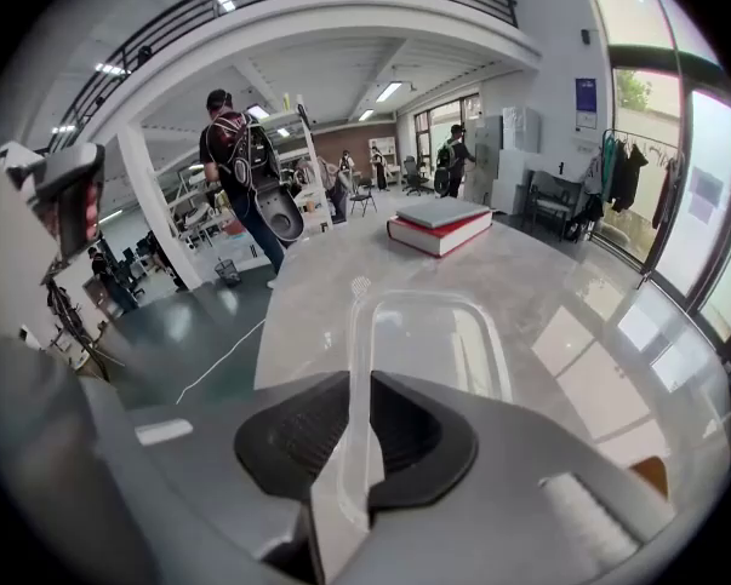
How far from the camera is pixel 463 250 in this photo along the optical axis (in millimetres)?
383

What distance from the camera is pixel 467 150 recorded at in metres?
2.47

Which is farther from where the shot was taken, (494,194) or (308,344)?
(494,194)

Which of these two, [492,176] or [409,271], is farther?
[492,176]

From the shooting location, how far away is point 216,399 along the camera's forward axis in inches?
35.55

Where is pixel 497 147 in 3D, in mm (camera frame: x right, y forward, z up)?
(2102, 2007, 2251)

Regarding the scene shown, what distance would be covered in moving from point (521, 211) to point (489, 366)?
337.1cm

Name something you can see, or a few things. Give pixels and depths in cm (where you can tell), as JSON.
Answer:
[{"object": "clear lid", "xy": [437, 337]}, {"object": "books", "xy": [441, 231], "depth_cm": 35.4}, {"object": "table", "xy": [553, 304]}]

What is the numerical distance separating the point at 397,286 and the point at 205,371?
62.52 inches

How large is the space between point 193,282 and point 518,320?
320.0 cm

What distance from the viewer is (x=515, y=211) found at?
2.23 m

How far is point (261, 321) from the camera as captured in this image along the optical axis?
140.7 centimetres

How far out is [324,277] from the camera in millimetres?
380

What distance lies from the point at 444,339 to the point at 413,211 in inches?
13.43

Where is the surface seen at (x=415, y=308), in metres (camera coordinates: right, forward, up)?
(0.078, 0.281, -0.025)

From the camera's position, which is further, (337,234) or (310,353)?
(337,234)

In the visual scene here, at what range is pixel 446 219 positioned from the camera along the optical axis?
14.59 inches

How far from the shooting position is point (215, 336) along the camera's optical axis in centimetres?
133.1
